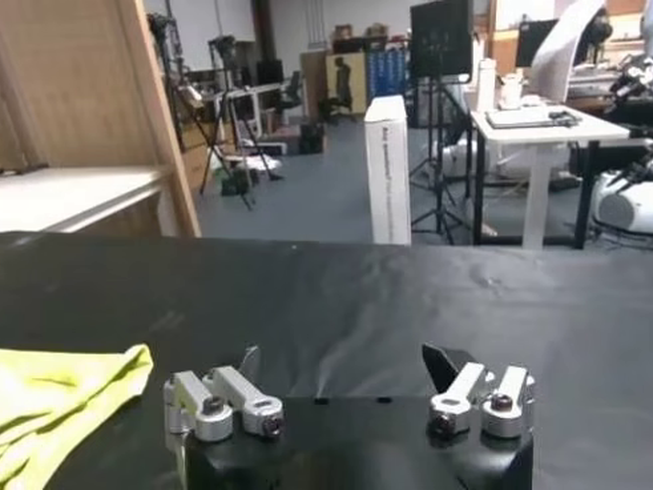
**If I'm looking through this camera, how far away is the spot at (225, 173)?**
about 4.37 m

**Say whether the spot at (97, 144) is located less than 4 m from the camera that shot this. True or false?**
true

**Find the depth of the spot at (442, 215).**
about 2.38 m

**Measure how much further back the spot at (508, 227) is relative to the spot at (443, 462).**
about 2.54 m

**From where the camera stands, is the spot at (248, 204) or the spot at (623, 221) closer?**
the spot at (623, 221)

